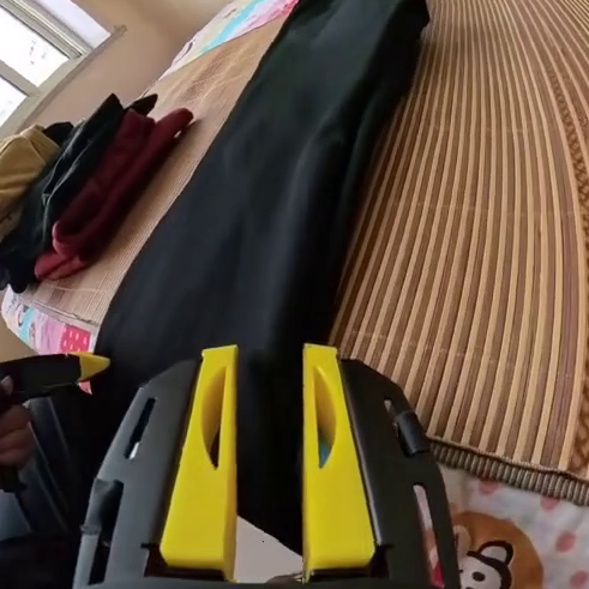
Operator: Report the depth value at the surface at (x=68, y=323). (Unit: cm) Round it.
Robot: Roughly 42 centimetres.
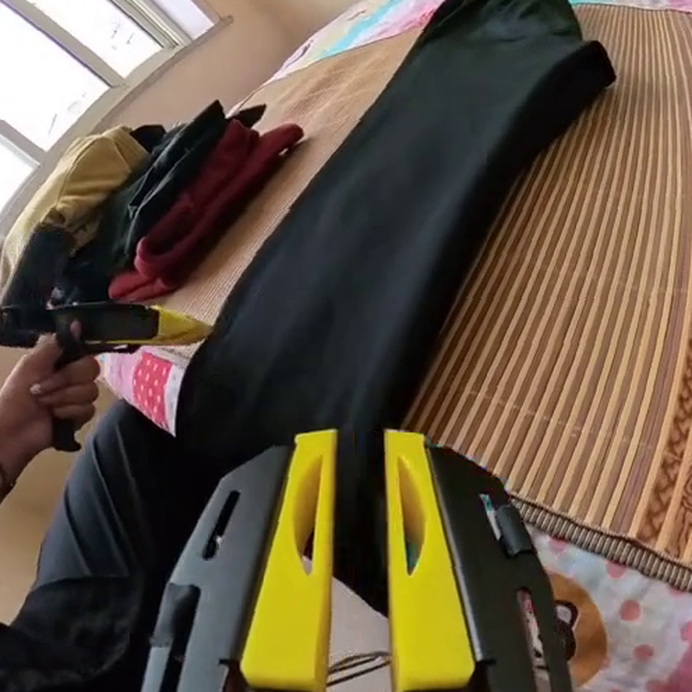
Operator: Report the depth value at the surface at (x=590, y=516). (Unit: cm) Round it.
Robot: Roughly 14 centimetres.
